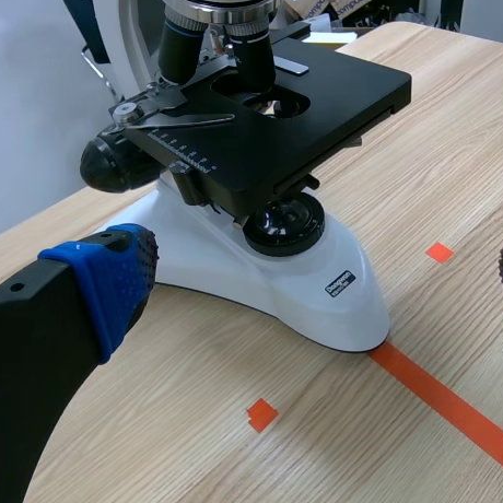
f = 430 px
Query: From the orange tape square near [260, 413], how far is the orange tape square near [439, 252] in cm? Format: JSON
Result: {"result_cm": 21.4}
